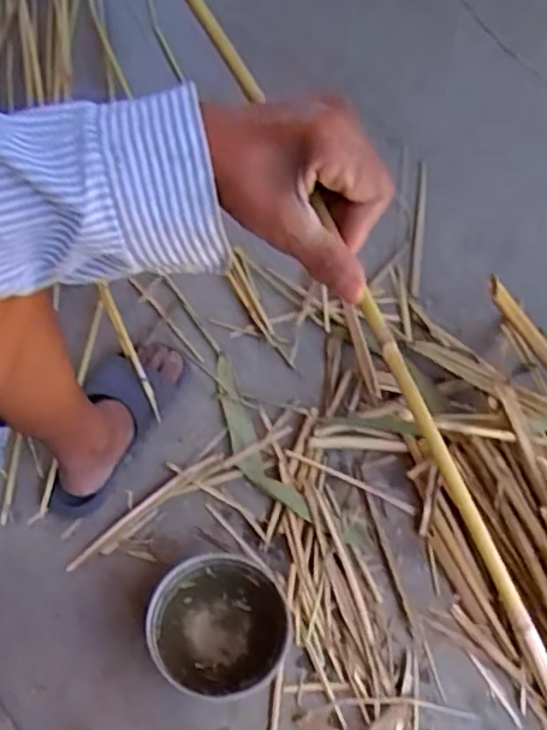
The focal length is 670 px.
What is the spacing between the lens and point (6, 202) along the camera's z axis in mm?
387

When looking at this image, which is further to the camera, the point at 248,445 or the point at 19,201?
the point at 248,445

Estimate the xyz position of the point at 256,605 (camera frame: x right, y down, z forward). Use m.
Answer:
(-0.020, 0.288, 0.773)

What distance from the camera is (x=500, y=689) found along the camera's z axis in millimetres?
773

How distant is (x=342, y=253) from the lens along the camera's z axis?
0.388 meters

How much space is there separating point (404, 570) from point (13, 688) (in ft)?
1.657

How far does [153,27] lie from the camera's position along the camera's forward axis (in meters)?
1.294

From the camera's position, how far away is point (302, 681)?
76.6 centimetres

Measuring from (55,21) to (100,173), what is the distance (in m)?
0.969

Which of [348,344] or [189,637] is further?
[348,344]

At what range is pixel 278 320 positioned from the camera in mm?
985

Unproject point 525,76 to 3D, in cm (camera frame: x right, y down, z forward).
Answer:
(38.9, -43.5, 116.5)

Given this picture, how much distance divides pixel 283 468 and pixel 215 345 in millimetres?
211

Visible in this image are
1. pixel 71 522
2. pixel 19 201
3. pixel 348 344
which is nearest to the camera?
pixel 19 201

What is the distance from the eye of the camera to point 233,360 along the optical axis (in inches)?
37.74

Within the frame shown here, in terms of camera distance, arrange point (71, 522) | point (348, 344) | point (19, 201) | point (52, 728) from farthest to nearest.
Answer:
point (348, 344) > point (71, 522) > point (52, 728) > point (19, 201)

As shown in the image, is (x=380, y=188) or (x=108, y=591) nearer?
(x=380, y=188)

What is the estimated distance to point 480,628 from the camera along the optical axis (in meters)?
0.793

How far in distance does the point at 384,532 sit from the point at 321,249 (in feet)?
1.771

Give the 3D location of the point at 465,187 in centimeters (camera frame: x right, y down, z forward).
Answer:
(31.3, -28.2, 119.6)

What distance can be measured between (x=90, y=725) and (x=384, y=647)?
0.365 m

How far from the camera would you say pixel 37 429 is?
68.4cm
